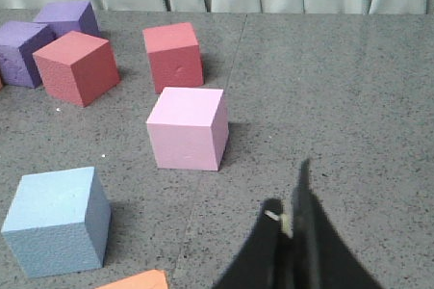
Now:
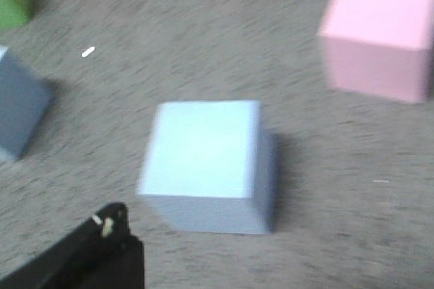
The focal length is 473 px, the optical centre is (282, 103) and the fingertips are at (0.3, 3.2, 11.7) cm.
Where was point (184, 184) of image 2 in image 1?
[37, 221]
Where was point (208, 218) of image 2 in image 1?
[54, 254]
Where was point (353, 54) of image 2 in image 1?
[168, 137]
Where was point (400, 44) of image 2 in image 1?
[200, 125]
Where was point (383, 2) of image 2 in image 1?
[189, 102]
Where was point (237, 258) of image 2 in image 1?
[75, 288]
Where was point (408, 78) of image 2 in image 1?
[208, 151]
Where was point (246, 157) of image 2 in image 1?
[86, 199]
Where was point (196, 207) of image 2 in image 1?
[45, 241]
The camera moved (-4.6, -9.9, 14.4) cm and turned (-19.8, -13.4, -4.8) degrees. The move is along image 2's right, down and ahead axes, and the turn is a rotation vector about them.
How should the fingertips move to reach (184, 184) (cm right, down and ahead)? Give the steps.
In image 1: (37, 221)
Lens distortion: small
Without the rotation = (37, 221) rotated by (19.8, 13.4, 4.8) degrees = (166, 37)
Parallax in y = 37 - 184 = -147 px
Pixels from centre = 37 - 103 = -66 px
Depth = (focal length * move down - pixels from centre * move ahead) / parallax = (473 * (-9.9) - (-66) * 14.4) / (-147) = (-4682.7 - (-950.4)) / (-147) = -3732.3 / (-147) = 25.4 cm
Right of the camera = (x - centre x) * depth / focal length = (184 - 282) * 25.4 / 473 = -5.3 cm
Down from the camera = (y - centre y) * depth / focal length = (184 - 103) * 25.4 / 473 = 4.3 cm
From the fingertips = (right, down, depth) - fingertips = (-5.3, 4.3, 25.4) - (0.3, 3.2, 11.7) = (-5.6, 1.1, 13.7) cm
Between the fingers? no
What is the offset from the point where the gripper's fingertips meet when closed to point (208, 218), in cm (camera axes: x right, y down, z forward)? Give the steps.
In image 1: (54, 254)
Lens distortion: small
Without the rotation = (54, 254) rotated by (19.8, 13.4, 4.8) degrees = (181, 67)
Parallax in y = 67 - 218 = -151 px
Pixels from centre = 67 - 103 = -36 px
Depth = (focal length * move down - pixels from centre * move ahead) / parallax = (473 * (-9.9) - (-36) * 14.4) / (-151) = (-4682.7 - (-518.4)) / (-151) = -4164.3 / (-151) = 27.6 cm
Right of the camera = (x - centre x) * depth / focal length = (208 - 282) * 27.6 / 473 = -4.3 cm
Down from the camera = (y - centre y) * depth / focal length = (218 - 103) * 27.6 / 473 = 6.7 cm
From the fingertips = (right, down, depth) - fingertips = (-4.3, 6.7, 27.6) - (0.3, 3.2, 11.7) = (-4.6, 3.5, 15.9) cm
Between the fingers? no
